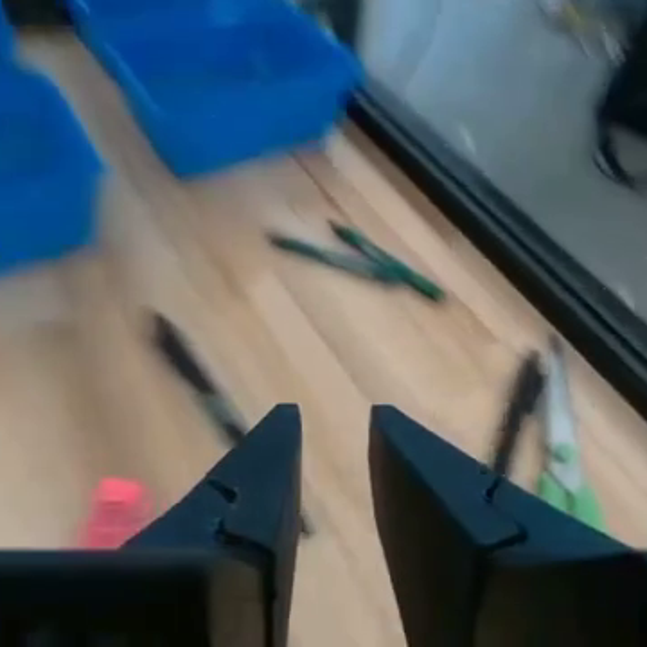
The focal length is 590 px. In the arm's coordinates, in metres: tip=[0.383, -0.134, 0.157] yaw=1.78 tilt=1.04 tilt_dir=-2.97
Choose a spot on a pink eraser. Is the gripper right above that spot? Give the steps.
Pink eraser: at (114, 513)
Spot straight below the gripper: (279, 629)
Error right in the picture ≈ -0.074 m
Error up in the picture ≈ 0.043 m
Picture right, in the arm's axes = (cos(yaw), sin(yaw)) = (cos(1.78), sin(1.78)) = (-0.208, 0.978)
Picture up, in the arm's axes = (-sin(yaw), cos(yaw)) = (-0.978, -0.208)
Move = error right * picture right + error up * picture up = -0.074 * (-0.208, 0.978) + 0.043 * (-0.978, -0.208) = (-0.027, -0.081) m
New position = tip + move = (0.383, -0.134) + (-0.027, -0.081) = (0.356, -0.215) m
Distance to move = sqrt((-0.027)^2 + (-0.081)^2) = 0.085 m
Lined up (within 0.02 m)? 0.085 >= 0.02, so no
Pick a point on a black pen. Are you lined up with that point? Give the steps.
Black pen: at (193, 376)
Spot straight below the gripper: (279, 629)
Error right in the picture ≈ -0.046 m
Error up in the picture ≈ 0.118 m
Picture right, in the arm's axes = (cos(yaw), sin(yaw)) = (cos(1.78), sin(1.78)) = (-0.208, 0.978)
Picture up, in the arm's axes = (-sin(yaw), cos(yaw)) = (-0.978, -0.208)
Move = error right * picture right + error up * picture up = -0.046 * (-0.208, 0.978) + 0.118 * (-0.978, -0.208) = (-0.106, -0.070) m
New position = tip + move = (0.383, -0.134) + (-0.106, -0.070) = (0.277, -0.204) m
Distance to move = sqrt((-0.106)^2 + (-0.070)^2) = 0.127 m
Lined up (within 0.02 m)? 0.127 >= 0.02, so no
